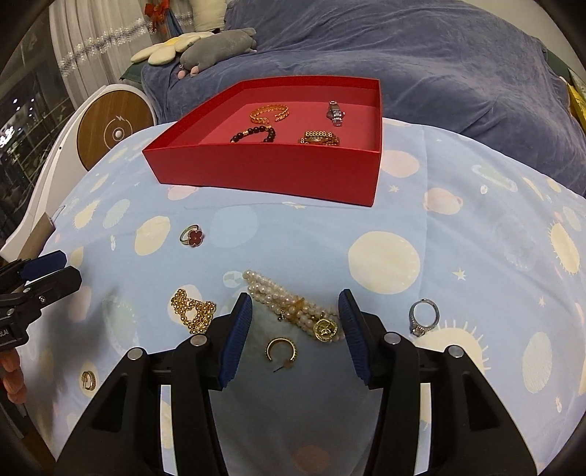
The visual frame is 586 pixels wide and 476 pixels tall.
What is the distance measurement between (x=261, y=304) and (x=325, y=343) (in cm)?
4.5

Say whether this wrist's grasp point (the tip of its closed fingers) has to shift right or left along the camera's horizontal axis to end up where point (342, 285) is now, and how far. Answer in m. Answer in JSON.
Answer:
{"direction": "right", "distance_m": 0.029}

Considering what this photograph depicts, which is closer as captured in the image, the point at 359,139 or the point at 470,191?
the point at 470,191

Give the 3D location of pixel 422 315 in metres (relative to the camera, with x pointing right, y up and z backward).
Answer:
(0.078, -0.047, -0.114)

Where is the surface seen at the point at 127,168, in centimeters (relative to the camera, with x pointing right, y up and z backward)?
(-28.2, 11.8, -29.3)

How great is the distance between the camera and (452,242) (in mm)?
139

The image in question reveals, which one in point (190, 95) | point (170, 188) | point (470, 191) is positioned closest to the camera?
point (470, 191)

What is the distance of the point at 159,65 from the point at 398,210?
131.0 cm

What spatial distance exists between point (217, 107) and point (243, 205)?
0.219 metres

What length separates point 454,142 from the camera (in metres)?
0.212

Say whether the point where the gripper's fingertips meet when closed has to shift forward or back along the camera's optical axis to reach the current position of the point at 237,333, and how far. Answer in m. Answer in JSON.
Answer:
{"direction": "back", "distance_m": 0.040}

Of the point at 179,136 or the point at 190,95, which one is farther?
the point at 190,95

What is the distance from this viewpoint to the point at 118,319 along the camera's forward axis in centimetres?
13.3

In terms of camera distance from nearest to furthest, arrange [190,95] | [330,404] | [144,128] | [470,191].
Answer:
[330,404], [470,191], [190,95], [144,128]

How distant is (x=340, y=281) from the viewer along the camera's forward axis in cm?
13.6

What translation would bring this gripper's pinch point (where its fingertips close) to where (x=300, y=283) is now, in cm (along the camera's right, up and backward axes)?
(0.3, 0.8, -1.0)

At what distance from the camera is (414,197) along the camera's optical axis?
0.561 ft

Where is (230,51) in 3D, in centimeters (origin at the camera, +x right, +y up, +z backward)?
(-31.6, 94.1, -81.8)

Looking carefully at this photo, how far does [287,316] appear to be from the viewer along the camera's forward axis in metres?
0.122

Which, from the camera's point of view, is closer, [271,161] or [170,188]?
[271,161]

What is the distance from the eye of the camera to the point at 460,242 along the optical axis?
0.137m

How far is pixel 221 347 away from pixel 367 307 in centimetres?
8.6

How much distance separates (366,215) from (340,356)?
104 mm

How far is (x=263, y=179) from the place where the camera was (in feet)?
0.595

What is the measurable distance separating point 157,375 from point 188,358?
1.7 centimetres

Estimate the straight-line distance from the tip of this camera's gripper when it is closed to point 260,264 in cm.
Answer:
3.7

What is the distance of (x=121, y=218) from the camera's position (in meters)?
0.210
